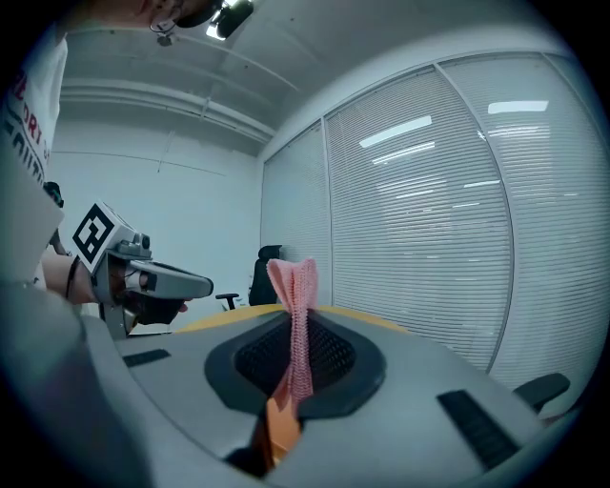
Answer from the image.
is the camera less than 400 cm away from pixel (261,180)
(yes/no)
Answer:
Yes.
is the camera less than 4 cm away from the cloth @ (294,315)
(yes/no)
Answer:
No.
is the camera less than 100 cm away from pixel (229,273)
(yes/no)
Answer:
No.
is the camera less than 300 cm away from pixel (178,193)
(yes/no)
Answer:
Yes.
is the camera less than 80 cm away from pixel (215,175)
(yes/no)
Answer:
No.
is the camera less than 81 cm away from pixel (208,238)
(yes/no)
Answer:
No.
